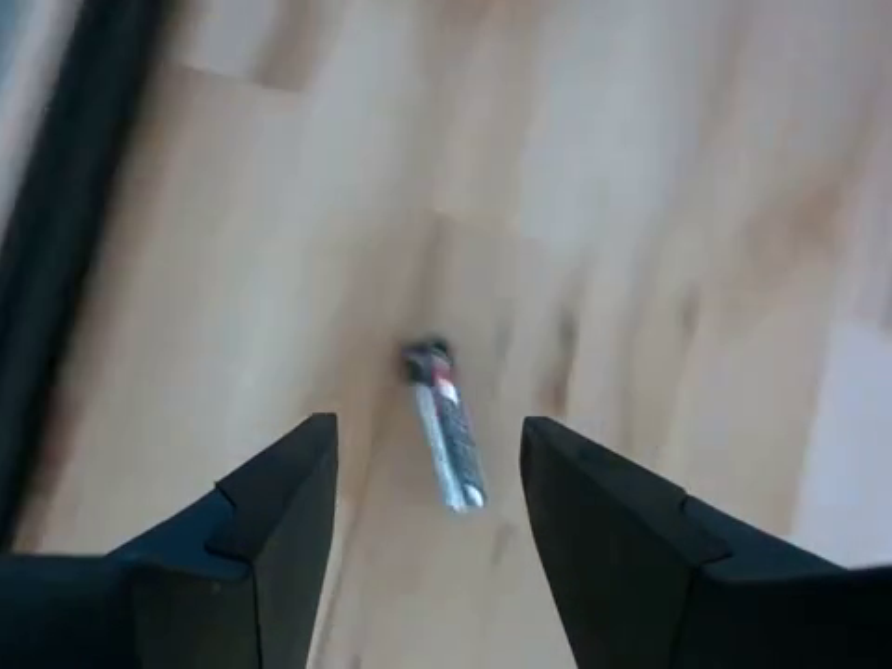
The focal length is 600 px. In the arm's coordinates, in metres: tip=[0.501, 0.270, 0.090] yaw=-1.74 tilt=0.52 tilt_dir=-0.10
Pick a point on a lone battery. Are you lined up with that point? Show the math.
Lone battery: pixel (445, 426)
Going straight down, the gripper lands at: (421, 443)
Gap right in the picture ≈ 0.007 m
Gap up in the picture ≈ 0.005 m
Picture right, in the arm's axes = (cos(yaw), sin(yaw)) = (cos(-1.74), sin(-1.74)) = (-0.168, -0.986)
Picture up, in the arm's axes = (-sin(yaw), cos(yaw)) = (0.986, -0.168)
Move = gap right × picture right + gap up × picture up = 0.007 × (-0.168, -0.986) + 0.005 × (0.986, -0.168) = (0.004, -0.008) m
Target = tip + move = (0.501, 0.270) + (0.004, -0.008) = (0.505, 0.262) m
Length of the move = √(0.004² + (-0.008)²) = 0.009 m
Lined up (within 0.02 m)? 0.009 < 0.02, so yes
